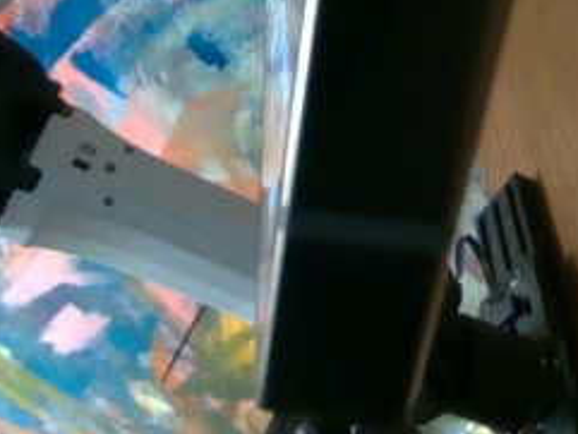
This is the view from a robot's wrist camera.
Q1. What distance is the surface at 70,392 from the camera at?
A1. 1501 millimeters

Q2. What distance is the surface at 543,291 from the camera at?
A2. 525 millimeters

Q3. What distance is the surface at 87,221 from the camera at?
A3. 393 millimeters

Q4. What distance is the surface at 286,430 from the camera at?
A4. 84 millimeters

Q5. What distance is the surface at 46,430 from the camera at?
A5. 1585 millimeters

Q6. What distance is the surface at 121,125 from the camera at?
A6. 1085 millimeters

